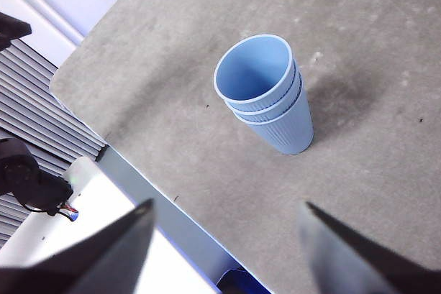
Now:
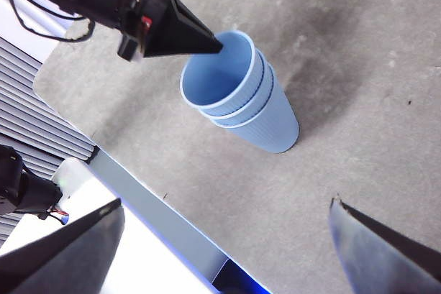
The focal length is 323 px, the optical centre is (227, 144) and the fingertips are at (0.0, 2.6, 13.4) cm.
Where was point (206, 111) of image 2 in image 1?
[234, 106]
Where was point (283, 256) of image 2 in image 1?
[291, 262]
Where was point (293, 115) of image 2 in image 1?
[311, 122]
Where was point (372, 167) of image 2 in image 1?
[383, 180]
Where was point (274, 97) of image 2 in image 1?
[299, 101]
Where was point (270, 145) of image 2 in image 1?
[286, 149]
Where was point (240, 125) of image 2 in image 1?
[264, 123]
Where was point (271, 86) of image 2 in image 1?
[298, 90]
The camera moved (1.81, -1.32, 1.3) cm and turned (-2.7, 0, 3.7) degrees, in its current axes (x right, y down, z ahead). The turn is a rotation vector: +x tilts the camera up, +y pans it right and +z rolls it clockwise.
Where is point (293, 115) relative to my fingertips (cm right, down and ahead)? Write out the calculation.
In image 1: (311, 122)
Lens distortion: small, but the point shifts too little to triangulate reliably
Depth ≈ 37.6 cm
Right of the camera = (x − centre x) × depth / focal length = (293 − 227) × 37.6 / 323 = 7.7 cm
Down from the camera = (y − centre y) × depth / focal length = (115 − 144) × 37.6 / 323 = -3.4 cm
Offset = (right, down, depth) − fingertips = (7.7, -3.4, 37.6) − (0.0, 2.6, 13.4) = (7.7, -6.0, 24.2) cm
Would the fingertips close on that exact spot? no
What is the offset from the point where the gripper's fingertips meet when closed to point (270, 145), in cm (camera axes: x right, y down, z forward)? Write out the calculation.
In image 1: (286, 149)
Lens distortion: small, but the point shifts too little to triangulate reliably
Depth ≈ 37.0 cm
Right of the camera = (x − centre x) × depth / focal length = (270 − 227) × 37.0 / 323 = 4.9 cm
Down from the camera = (y − centre y) × depth / focal length = (145 − 144) × 37.0 / 323 = 0.1 cm
Offset = (right, down, depth) − fingertips = (4.9, 0.1, 37.0) − (0.0, 2.6, 13.4) = (4.9, -2.5, 23.6) cm
Would the fingertips close on that exact spot? no
